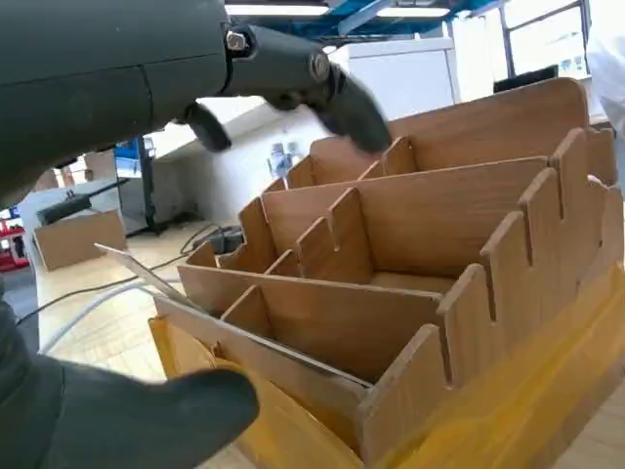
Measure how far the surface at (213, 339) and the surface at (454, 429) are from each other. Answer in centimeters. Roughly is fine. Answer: Estimated: 11cm.
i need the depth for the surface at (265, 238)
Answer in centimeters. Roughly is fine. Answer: Looks like 31cm.
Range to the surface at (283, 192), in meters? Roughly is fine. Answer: Maybe 0.29m.
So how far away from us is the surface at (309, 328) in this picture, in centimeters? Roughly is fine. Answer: It's roughly 18cm from the lens.
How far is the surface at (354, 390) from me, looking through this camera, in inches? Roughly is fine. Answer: 4in from the camera.
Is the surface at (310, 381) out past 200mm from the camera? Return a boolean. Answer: False
